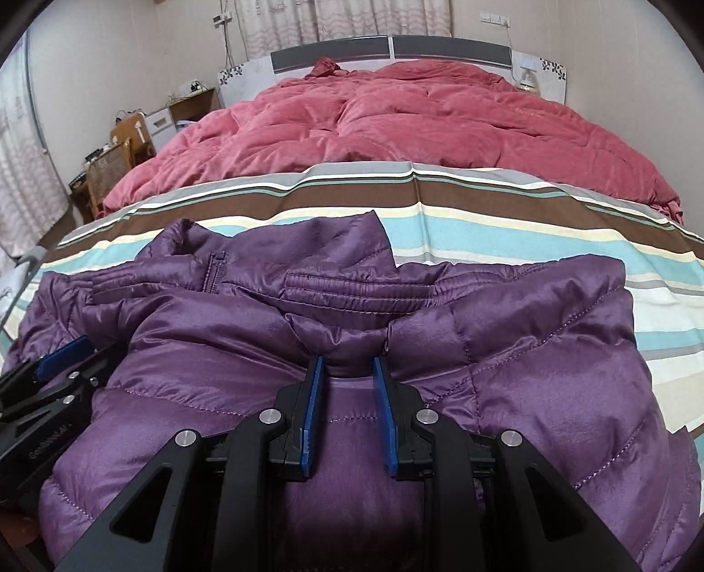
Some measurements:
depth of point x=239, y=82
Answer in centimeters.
172.7 cm
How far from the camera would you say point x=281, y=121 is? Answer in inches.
22.2 in
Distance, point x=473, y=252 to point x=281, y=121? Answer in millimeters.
582 mm
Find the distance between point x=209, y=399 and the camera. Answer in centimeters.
9.5 cm
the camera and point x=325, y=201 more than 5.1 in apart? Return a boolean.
true
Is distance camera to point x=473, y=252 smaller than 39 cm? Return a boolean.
true
